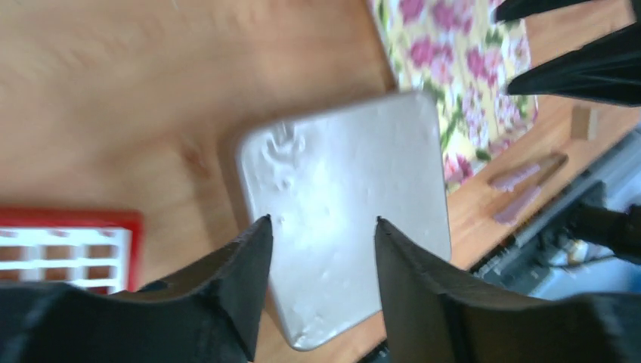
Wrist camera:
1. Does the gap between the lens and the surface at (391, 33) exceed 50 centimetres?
No.
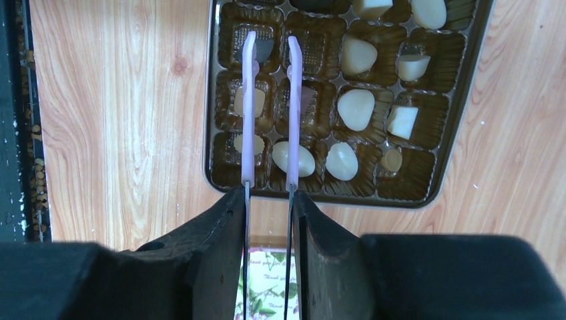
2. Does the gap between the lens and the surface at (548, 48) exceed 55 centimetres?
No.
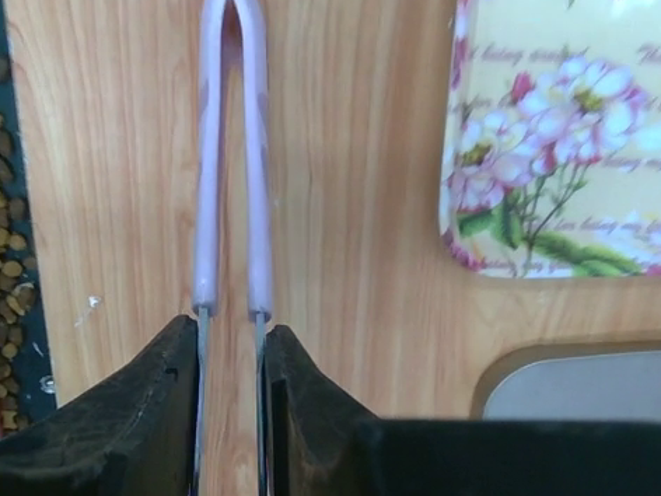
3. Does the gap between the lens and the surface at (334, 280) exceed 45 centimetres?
No.
